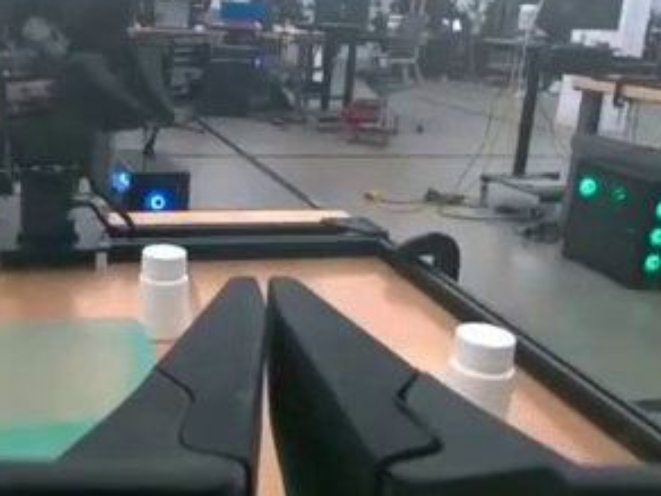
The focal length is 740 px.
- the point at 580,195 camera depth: 383.9 cm.
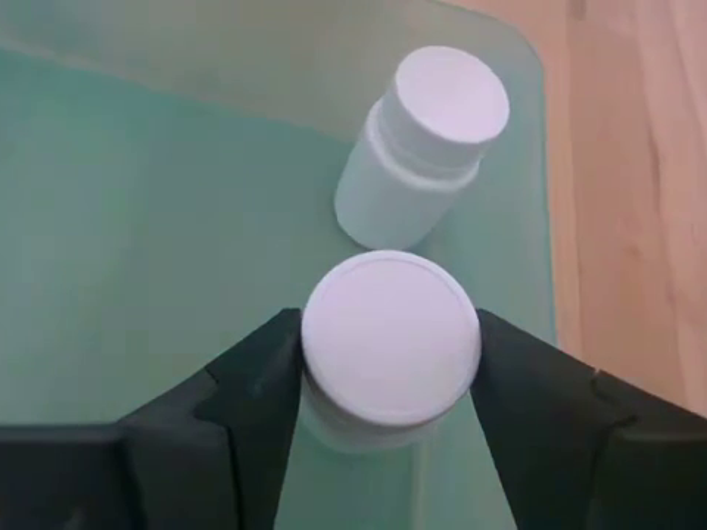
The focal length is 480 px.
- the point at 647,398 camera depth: 6.7 cm.
